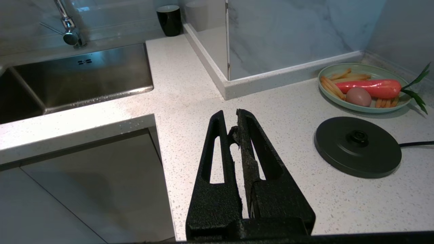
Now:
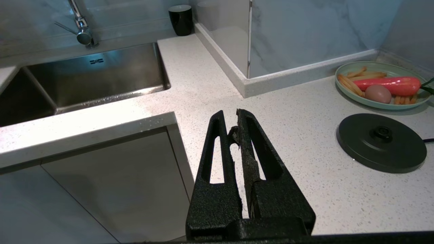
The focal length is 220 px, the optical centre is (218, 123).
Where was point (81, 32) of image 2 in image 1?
[68, 32]
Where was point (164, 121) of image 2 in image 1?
[144, 123]
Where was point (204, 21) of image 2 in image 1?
[191, 22]
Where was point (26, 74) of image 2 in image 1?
[13, 74]
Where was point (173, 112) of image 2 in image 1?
[153, 114]
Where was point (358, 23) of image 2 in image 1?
[340, 24]
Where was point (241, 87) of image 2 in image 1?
[223, 89]
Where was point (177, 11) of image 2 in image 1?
[165, 12]
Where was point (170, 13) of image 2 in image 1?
[158, 13]
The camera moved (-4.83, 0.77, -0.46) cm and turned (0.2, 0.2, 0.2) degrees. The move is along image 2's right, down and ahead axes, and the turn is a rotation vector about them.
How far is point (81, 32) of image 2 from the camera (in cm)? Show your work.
In image 1: (68, 32)
Lens distortion: small
With the camera's turn undone = (68, 32) rotated by (-0.2, -0.2, -0.2) degrees = (67, 33)
Disparity in x = 67 - 81 = -14 px
Pixels from centre = 67 - 218 = -151 px
Depth = (focal length · move right - pixels from centre · move ahead) / disparity = (220 · (-4.83) - (-151) · (-0.46)) / (-14) = (-1062.6 - 69.46) / (-14) = -1132.06 / (-14) = 80.9 cm
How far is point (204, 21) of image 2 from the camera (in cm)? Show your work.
In image 1: (191, 22)
Lens distortion: small
With the camera's turn undone = (191, 22) rotated by (-0.2, -0.2, -0.2) degrees = (190, 23)
Disparity in x = 190 - 204 = -14 px
Pixels from centre = 190 - 218 = -28 px
Depth = (focal length · move right - pixels from centre · move ahead) / disparity = (220 · (-4.83) - (-28) · (-0.46)) / (-14) = (-1062.6 - 12.88) / (-14) = -1075.48 / (-14) = 76.8 cm
